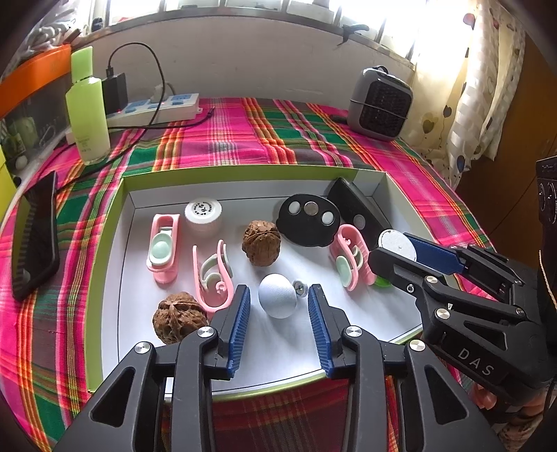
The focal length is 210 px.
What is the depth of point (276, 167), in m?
0.163
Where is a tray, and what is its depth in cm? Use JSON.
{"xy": [108, 264], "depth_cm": 10.0}
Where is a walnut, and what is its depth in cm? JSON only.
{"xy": [179, 318], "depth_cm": 8.5}
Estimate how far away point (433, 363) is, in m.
0.052
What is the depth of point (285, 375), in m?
0.103
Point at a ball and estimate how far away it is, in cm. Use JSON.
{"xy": [277, 296], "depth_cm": 11.1}
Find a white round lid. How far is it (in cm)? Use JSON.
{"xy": [203, 209], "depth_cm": 14.2}
